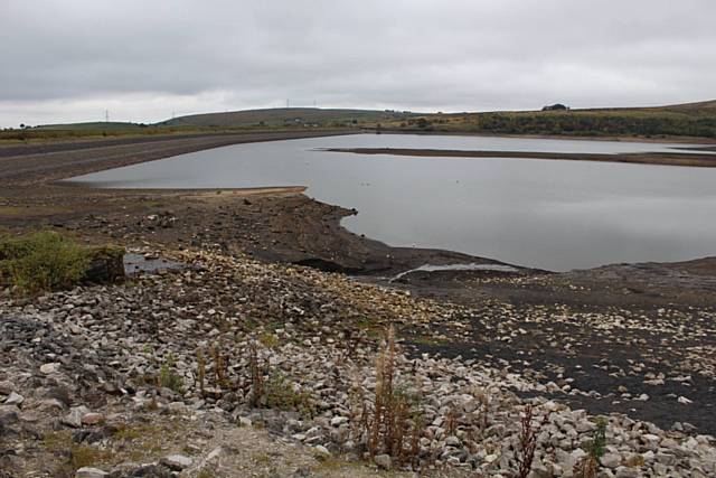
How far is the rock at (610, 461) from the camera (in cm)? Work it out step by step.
Edges: (600, 460), (621, 460)
Physical span ≈ 22.2 cm
Apparent span = 621 - 600 = 21 px
Focal length ≈ 610 px
Depth = focal length × physical span / apparent span = 610 × 22.2 / 21 = 644.9 cm
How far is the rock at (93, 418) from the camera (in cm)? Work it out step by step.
Edges: (81, 419), (104, 419)
Physical span ≈ 23.0 cm
Apparent span = 104 - 81 = 23 px
Depth = focal length × physical span / apparent span = 610 × 23.0 / 23 = 610.0 cm
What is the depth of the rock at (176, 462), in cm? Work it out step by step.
Edges: (160, 459), (191, 464)
Physical span ≈ 28.3 cm
Apparent span = √((191 - 160)² + (464 - 459)²) = 31 px
Depth = focal length × physical span / apparent span = 610 × 28.3 / 31 = 556.9 cm
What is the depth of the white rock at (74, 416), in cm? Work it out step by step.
Edges: (82, 405), (71, 427)
Physical span ≈ 24.3 cm
Apparent span = √((82 - 71)² + (427 - 405)²) = 25 px
Depth = focal length × physical span / apparent span = 610 × 24.3 / 25 = 592.9 cm
